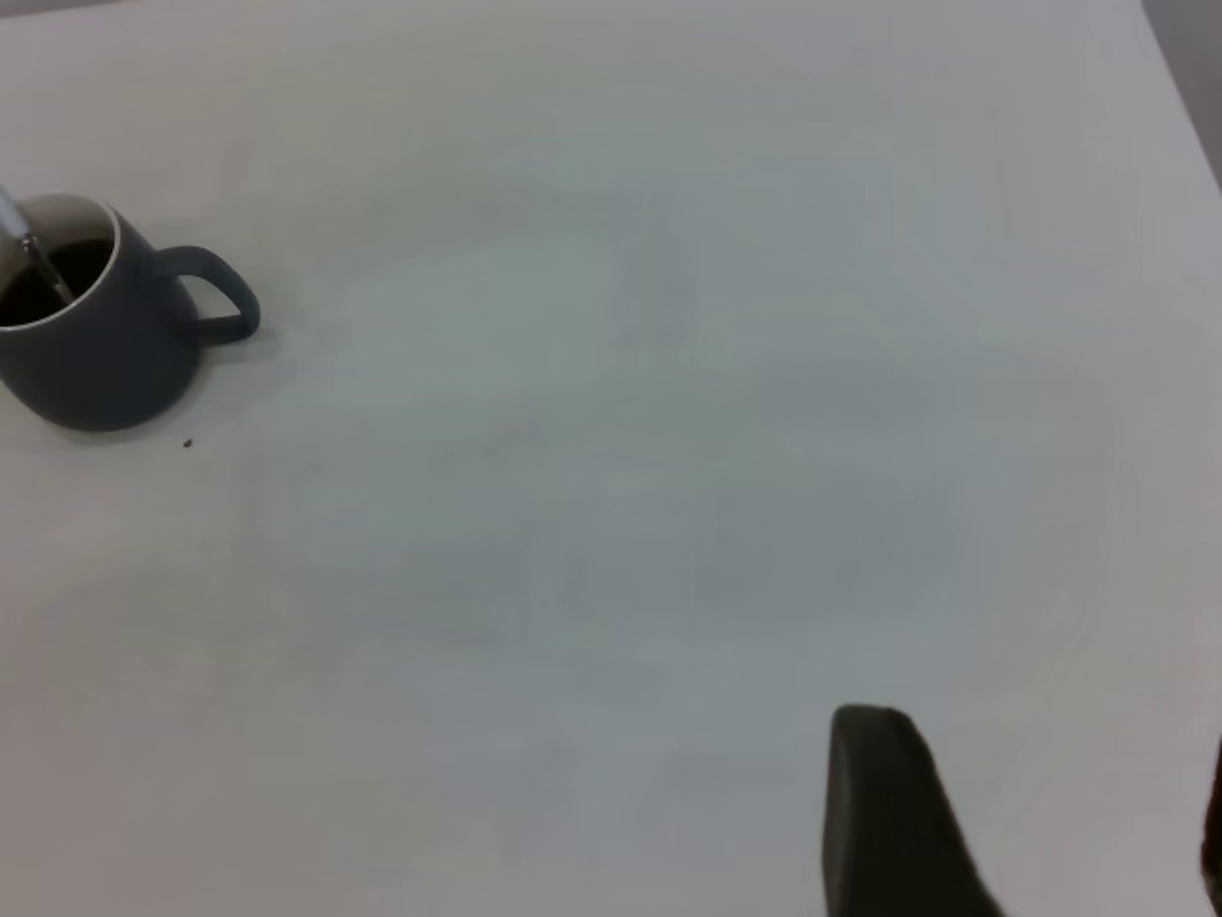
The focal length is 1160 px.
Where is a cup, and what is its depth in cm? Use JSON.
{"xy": [100, 362], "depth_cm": 52.2}
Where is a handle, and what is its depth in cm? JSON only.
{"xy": [188, 258], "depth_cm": 54.0}
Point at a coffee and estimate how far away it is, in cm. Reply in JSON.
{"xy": [27, 300], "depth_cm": 54.5}
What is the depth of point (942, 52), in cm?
64.6
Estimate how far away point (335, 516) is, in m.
0.532
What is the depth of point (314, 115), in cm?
65.4
